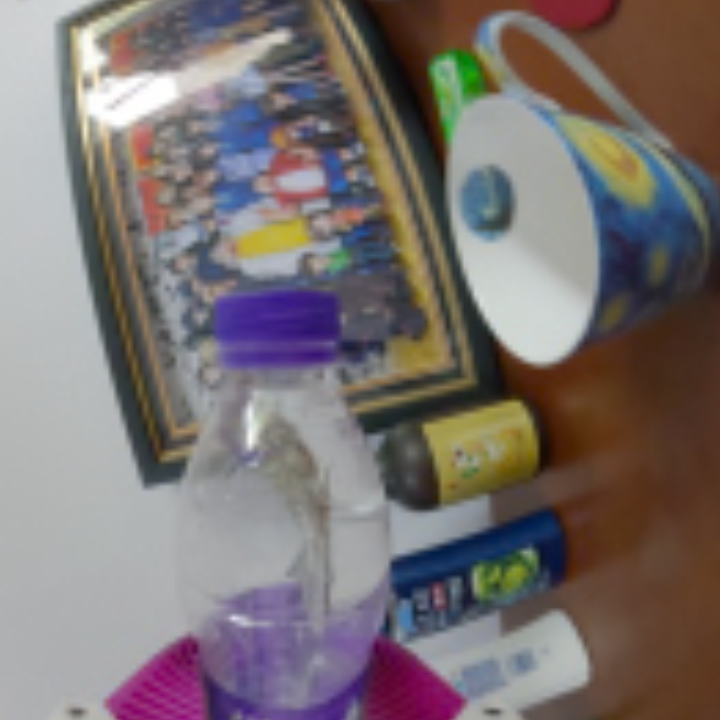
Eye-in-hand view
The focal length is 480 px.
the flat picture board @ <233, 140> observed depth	41.9 cm
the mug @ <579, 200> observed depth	11.8 cm
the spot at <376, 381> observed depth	42.5 cm
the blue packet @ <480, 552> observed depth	34.2 cm
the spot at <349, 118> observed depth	41.8 cm
